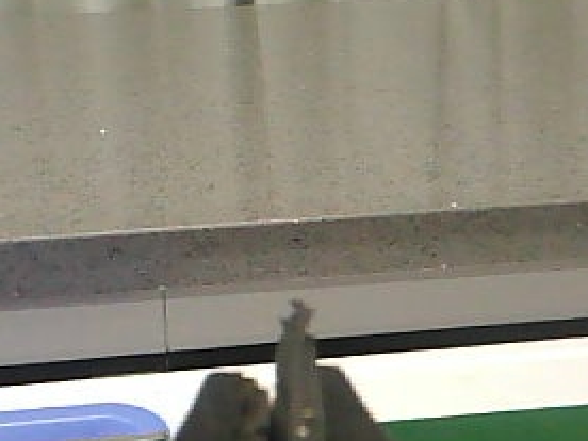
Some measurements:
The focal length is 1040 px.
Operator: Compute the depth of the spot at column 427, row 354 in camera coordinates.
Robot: approx. 65.3cm
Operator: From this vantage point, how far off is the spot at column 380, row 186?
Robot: approx. 66.0cm
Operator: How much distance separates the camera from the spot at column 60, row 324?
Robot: approx. 63.0cm
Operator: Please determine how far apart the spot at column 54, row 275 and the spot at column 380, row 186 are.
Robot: approx. 20.8cm
